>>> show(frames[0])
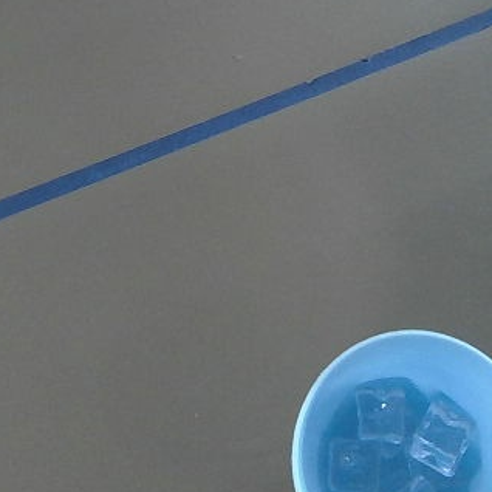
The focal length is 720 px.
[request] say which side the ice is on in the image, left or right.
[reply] right
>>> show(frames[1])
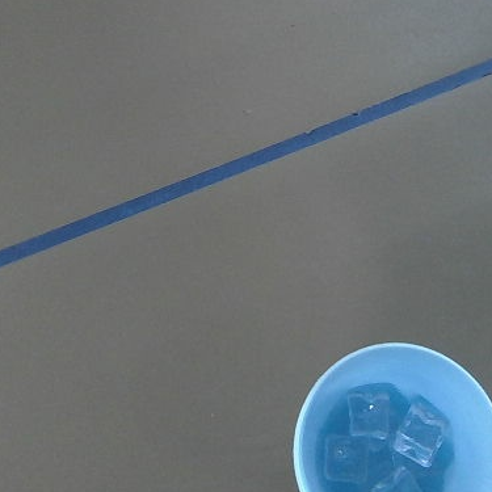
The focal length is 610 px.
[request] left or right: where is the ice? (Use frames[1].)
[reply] right
